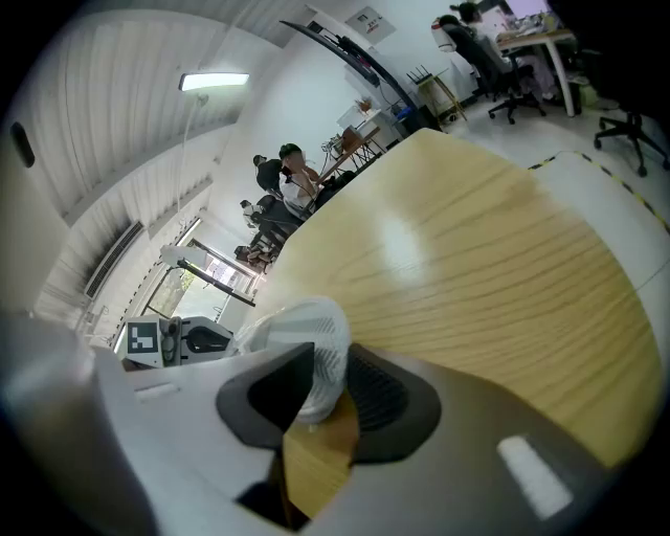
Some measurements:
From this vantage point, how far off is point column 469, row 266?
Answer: about 97 millimeters
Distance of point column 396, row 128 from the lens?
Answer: about 1725 millimeters
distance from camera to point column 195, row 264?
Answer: about 1515 millimeters
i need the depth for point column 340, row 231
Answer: about 297 millimeters
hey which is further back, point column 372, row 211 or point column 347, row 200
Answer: point column 347, row 200
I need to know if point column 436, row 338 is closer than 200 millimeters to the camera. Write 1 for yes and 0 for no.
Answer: 1
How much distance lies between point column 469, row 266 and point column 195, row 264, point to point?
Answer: about 2238 millimeters
